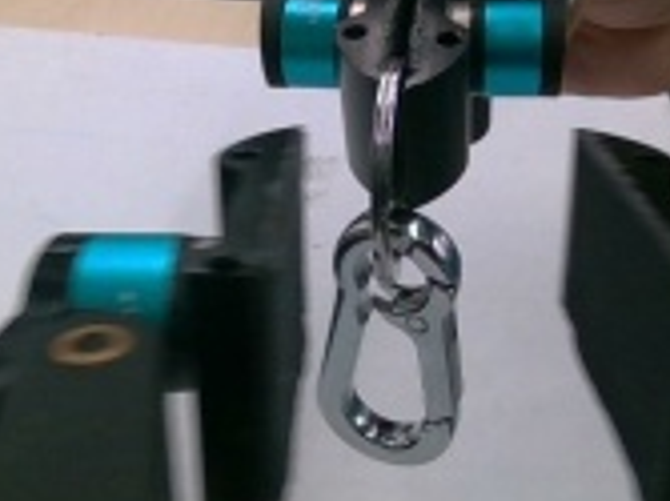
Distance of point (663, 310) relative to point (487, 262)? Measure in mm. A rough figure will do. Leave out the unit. 318
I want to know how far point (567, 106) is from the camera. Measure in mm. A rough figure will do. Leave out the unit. 514
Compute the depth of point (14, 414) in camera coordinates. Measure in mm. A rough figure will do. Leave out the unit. 64
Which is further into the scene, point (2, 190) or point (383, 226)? point (2, 190)
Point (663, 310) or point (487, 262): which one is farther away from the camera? point (487, 262)
